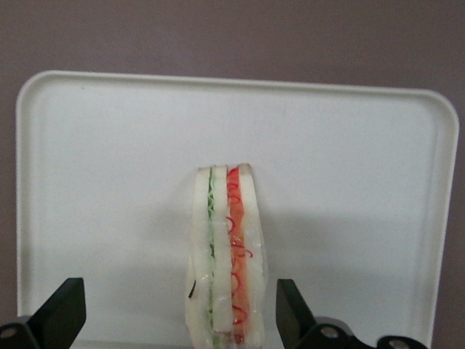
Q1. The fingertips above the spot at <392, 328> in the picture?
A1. Yes.

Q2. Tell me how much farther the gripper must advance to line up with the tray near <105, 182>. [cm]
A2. Approximately 13.6 cm.

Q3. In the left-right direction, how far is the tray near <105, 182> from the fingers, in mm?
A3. About 79 mm left.

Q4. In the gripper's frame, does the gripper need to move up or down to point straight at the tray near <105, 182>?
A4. Move up.

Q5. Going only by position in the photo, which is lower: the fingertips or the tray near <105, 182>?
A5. In the photo, the fingertips appear lower than the tray near <105, 182>.

